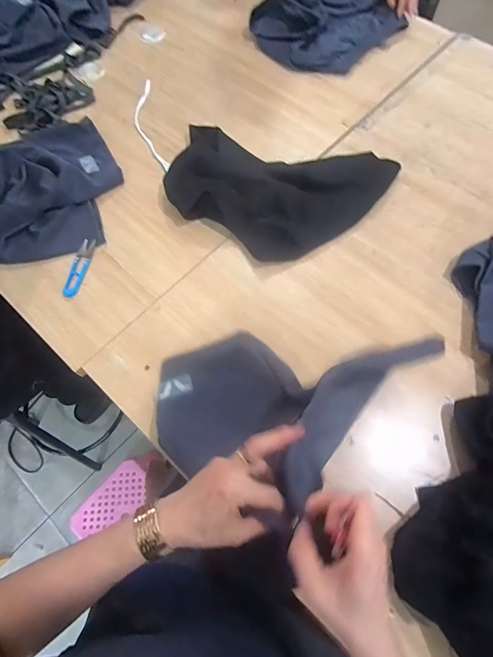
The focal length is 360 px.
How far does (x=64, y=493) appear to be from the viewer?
1.190 m

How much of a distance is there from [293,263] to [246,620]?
1.686ft

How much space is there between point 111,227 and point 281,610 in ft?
2.146

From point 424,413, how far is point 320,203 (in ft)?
1.281

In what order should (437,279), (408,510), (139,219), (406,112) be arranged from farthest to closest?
1. (406,112)
2. (139,219)
3. (437,279)
4. (408,510)

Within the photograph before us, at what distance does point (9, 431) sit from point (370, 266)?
1.321 m

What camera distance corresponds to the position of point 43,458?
1.211 m

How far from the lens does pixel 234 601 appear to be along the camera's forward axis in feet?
1.247

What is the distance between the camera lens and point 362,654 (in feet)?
0.842

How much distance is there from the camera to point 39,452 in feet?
3.935

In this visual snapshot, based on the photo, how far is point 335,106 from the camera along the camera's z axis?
0.806m

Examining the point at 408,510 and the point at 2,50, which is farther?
the point at 2,50

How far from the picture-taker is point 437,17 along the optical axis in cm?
157.3

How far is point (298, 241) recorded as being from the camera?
64.8 cm

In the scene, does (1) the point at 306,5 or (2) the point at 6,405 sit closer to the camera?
(2) the point at 6,405

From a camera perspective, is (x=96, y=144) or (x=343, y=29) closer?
(x=96, y=144)

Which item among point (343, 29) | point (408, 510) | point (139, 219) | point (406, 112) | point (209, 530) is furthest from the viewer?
point (343, 29)

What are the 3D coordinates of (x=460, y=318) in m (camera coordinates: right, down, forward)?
(0.351, -0.017, 0.580)

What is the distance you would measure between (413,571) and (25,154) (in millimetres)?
963

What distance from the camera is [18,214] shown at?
647mm

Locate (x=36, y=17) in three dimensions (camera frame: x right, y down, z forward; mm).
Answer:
(-505, -746, 870)

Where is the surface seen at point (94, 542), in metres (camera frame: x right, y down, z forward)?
(-0.148, 0.209, 0.343)

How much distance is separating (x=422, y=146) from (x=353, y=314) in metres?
0.423
